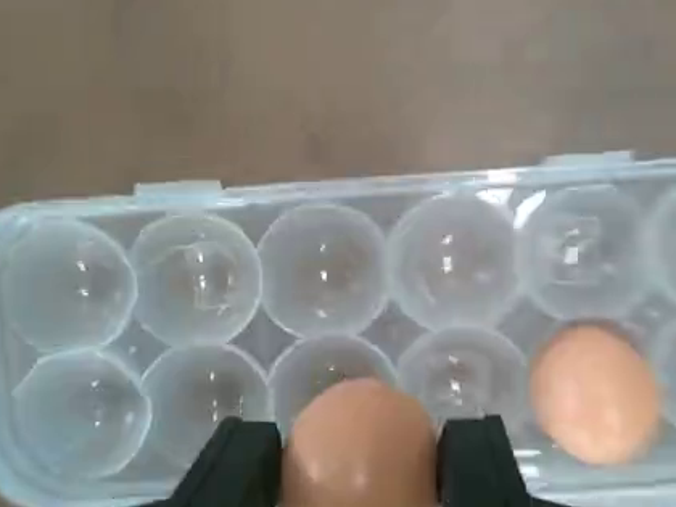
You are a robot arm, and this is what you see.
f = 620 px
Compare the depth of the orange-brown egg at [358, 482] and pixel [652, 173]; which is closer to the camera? the orange-brown egg at [358, 482]
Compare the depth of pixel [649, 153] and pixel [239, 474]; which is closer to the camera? pixel [239, 474]
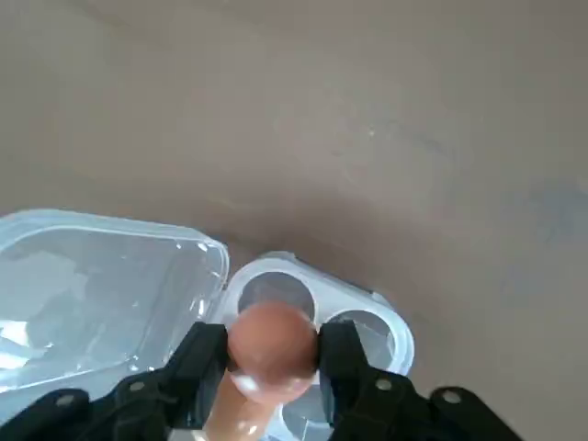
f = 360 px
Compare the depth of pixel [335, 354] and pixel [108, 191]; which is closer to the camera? pixel [335, 354]
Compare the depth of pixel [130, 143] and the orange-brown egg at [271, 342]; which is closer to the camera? the orange-brown egg at [271, 342]
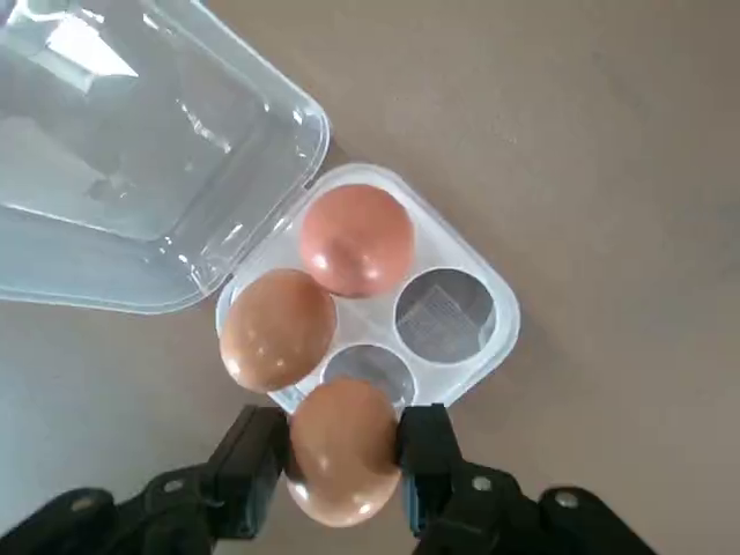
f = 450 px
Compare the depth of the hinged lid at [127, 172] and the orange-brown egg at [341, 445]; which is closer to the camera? the orange-brown egg
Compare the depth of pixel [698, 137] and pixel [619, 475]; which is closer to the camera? pixel [698, 137]
